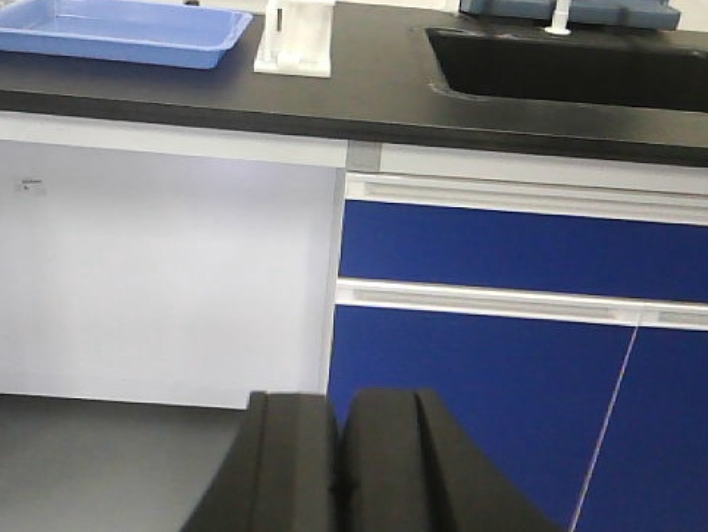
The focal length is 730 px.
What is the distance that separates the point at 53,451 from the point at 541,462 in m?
0.872

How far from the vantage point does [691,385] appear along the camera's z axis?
1002 mm

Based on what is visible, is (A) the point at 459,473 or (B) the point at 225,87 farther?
(B) the point at 225,87

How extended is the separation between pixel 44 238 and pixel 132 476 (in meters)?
0.454

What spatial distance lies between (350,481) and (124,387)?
1.434 metres

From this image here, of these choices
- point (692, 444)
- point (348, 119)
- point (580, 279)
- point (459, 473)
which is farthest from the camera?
point (692, 444)

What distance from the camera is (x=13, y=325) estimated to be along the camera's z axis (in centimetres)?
136.5

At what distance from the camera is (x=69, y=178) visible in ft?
4.012

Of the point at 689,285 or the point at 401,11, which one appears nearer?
the point at 689,285

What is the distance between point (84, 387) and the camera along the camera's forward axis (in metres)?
1.435

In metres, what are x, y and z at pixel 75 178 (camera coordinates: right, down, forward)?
(-0.474, -0.149, 1.223)

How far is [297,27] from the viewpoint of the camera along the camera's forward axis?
931 mm

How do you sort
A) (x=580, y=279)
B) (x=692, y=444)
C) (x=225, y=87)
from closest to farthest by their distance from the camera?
(x=225, y=87) → (x=580, y=279) → (x=692, y=444)

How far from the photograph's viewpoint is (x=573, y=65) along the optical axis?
1.291m

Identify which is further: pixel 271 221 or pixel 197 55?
pixel 271 221

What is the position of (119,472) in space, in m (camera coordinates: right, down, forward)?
(-0.423, 0.372, 1.310)

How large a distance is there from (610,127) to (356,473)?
2.720ft

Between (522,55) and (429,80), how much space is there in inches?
15.57

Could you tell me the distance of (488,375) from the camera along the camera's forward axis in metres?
0.990

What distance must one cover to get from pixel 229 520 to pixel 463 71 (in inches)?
50.71

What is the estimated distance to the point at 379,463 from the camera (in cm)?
9.7

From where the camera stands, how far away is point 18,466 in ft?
4.272

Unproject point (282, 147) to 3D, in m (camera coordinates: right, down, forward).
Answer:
(-0.081, -0.135, 0.819)
